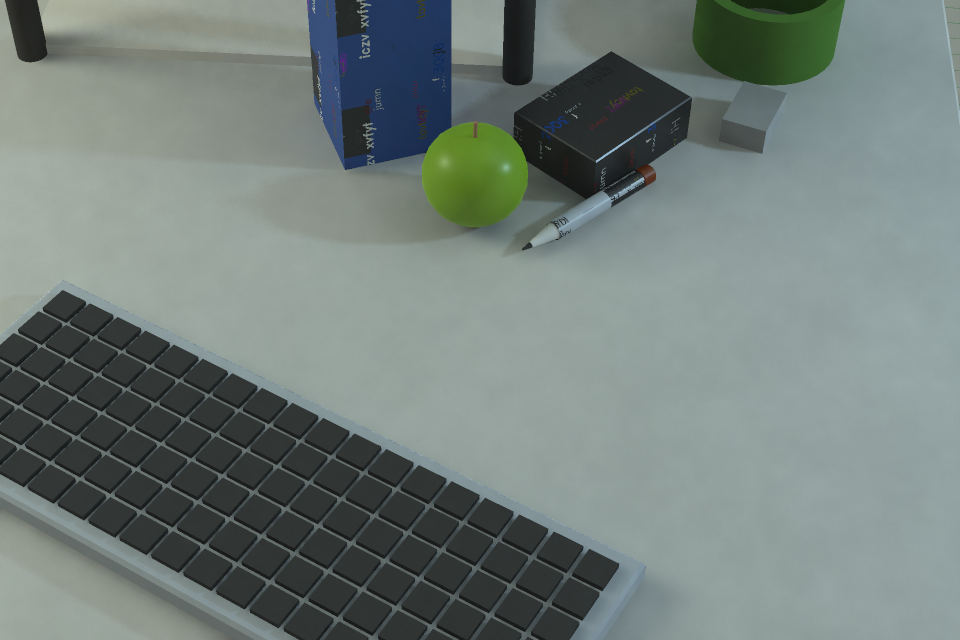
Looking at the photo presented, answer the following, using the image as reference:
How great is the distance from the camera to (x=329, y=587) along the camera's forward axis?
2.472ft

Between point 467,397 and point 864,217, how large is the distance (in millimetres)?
272

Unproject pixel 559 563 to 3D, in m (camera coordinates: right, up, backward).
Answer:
(0.037, -0.113, -0.765)

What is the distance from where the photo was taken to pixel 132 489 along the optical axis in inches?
31.17

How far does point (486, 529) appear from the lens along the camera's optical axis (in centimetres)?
77.8

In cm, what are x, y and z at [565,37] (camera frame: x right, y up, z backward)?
(5.6, 18.5, -108.1)

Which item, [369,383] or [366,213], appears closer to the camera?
[369,383]

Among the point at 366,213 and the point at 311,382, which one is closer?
the point at 311,382

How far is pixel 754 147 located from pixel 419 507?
34.9 cm

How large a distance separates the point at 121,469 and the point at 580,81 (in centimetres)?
37.4

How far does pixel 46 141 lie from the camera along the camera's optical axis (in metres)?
1.000

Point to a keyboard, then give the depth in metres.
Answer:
(271, 498), 0.791 metres

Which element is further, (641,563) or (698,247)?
(698,247)

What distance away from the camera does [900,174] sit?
0.989 metres

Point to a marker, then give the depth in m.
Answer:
(594, 206), 0.949 m

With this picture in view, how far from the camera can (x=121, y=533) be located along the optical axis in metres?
0.777

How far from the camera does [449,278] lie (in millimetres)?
921

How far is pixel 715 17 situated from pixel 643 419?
0.311 m

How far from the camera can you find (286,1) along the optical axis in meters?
1.093
